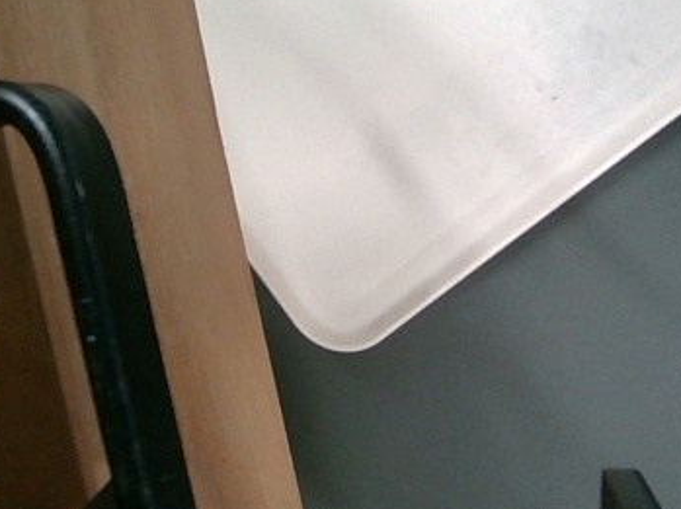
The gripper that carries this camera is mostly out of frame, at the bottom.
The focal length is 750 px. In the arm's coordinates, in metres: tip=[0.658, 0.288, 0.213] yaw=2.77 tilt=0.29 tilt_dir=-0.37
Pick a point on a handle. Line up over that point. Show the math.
Handle: pixel (108, 344)
Where the gripper would land: (533, 273)
Offset right in the picture ≈ -0.028 m
Offset up in the picture ≈ 0.039 m (measured parallel to the ground, though from here the point appears below the landing spot)
Picture right, in the arm's axes = (cos(yaw), sin(yaw)) = (cos(2.77), sin(2.77)) = (-0.932, 0.363)
Picture up, in the arm's axes = (-sin(yaw), cos(yaw)) = (-0.363, -0.932)
Move = offset right × picture right + offset up × picture up = -0.028 × (-0.932, 0.363) + 0.039 × (-0.363, -0.932) = (0.012, -0.047) m
New position = tip + move = (0.658, 0.288) + (0.012, -0.047) = (0.670, 0.241) m
Distance to move = √(0.012² + (-0.047)²) = 0.049 m
Lined up before moving (within 0.02 m)? 0.049 ≥ 0.02, so no
